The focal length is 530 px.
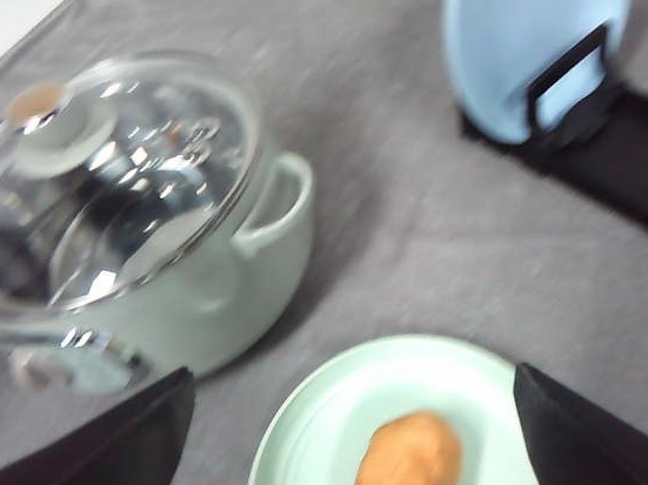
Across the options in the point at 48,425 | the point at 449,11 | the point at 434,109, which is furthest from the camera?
the point at 434,109

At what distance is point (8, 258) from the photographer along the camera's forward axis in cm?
41.8

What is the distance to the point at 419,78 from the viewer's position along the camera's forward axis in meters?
0.562

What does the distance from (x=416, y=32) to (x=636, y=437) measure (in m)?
0.591

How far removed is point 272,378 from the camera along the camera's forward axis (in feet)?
1.317

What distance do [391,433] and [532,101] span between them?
275mm

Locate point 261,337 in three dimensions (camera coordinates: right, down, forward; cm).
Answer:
(-4.9, 7.6, 42.5)

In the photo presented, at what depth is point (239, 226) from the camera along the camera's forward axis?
335 millimetres

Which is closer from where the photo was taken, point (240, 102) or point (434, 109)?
point (240, 102)

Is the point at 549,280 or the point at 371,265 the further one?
the point at 371,265

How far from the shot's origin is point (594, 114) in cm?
44.7

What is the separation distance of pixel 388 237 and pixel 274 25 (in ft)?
1.260

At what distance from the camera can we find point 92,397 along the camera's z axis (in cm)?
43.3

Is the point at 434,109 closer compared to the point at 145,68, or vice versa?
the point at 145,68

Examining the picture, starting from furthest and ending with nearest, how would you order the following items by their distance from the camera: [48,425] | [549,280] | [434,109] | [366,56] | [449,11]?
[366,56], [434,109], [48,425], [549,280], [449,11]

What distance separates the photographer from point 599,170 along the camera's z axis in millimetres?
424

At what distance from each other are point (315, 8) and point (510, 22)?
0.343 metres

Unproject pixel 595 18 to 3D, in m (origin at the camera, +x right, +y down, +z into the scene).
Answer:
(0.232, -0.192, 0.448)

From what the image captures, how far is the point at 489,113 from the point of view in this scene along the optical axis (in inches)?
16.53

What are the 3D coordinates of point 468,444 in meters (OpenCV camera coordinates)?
(0.092, 0.129, 0.333)

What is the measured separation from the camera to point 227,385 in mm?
408

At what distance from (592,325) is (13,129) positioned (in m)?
0.397

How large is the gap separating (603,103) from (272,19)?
43.2 cm
